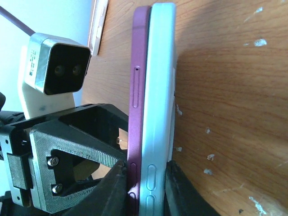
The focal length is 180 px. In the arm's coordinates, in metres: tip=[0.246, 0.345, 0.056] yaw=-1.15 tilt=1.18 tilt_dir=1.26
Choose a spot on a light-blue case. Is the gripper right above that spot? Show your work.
Light-blue case: pixel (160, 90)
Spot straight below the gripper: (208, 161)
Error right in the picture ≈ 0.025 m (measured in the arm's xy plane; from this camera angle, the point appears left of the landing spot)
Error up in the picture ≈ 0.036 m
Picture right, in the arm's axes = (cos(yaw), sin(yaw)) = (cos(-1.15), sin(-1.15)) = (0.408, -0.913)
Picture up, in the arm's axes = (-sin(yaw), cos(yaw)) = (0.913, 0.408)
Move = error right × picture right + error up × picture up = 0.025 × (0.408, -0.913) + 0.036 × (0.913, 0.408) = (0.043, -0.008) m
Goal = tip + move = (0.246, 0.345) + (0.043, -0.008) = (0.289, 0.337) m
Length of the move = √(0.043² + (-0.008)²) = 0.044 m
Lined up (within 0.02 m)? 0.044 ≥ 0.02, so no
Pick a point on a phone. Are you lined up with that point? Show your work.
Phone: pixel (138, 90)
Spot straight below the gripper: (208, 161)
Error right in the picture ≈ 0.017 m (measured in the arm's xy plane; from this camera angle, the point appears left of the landing spot)
Error up in the picture ≈ 0.036 m
Picture right, in the arm's axes = (cos(yaw), sin(yaw)) = (cos(-1.15), sin(-1.15)) = (0.408, -0.913)
Picture up, in the arm's axes = (-sin(yaw), cos(yaw)) = (0.913, 0.408)
Move = error right × picture right + error up × picture up = 0.017 × (0.408, -0.913) + 0.036 × (0.913, 0.408) = (0.040, -0.001) m
Goal = tip + move = (0.246, 0.345) + (0.040, -0.001) = (0.286, 0.344) m
Length of the move = √(0.040² + (-0.001)²) = 0.040 m
Lined up (within 0.02 m)? 0.040 ≥ 0.02, so no
